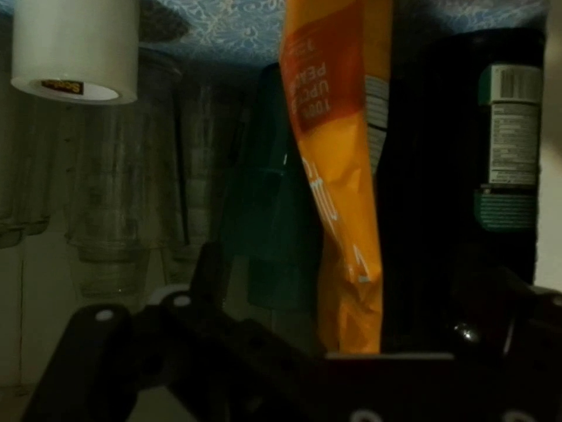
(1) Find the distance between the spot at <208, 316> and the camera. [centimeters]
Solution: 10.6 cm
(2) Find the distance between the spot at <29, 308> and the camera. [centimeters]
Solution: 38.8 cm
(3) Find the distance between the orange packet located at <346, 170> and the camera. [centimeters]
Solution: 18.7 cm
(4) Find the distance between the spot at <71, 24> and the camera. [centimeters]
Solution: 18.6 cm
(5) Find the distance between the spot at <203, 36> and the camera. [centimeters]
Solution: 26.1 cm
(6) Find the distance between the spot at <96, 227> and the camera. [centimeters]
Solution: 34.9 cm
